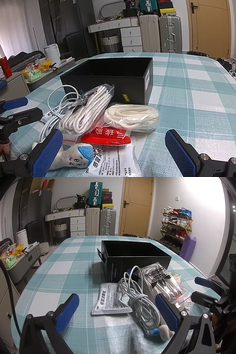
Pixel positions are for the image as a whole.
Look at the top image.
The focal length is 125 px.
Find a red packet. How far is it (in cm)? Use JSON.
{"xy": [106, 136], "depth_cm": 15.3}
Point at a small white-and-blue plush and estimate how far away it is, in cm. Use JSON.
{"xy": [76, 158], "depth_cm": 13.7}
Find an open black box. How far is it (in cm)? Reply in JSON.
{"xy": [114, 79], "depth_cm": 21.2}
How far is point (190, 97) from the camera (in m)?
0.253
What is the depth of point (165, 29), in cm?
168.8
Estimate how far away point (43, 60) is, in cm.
127.3
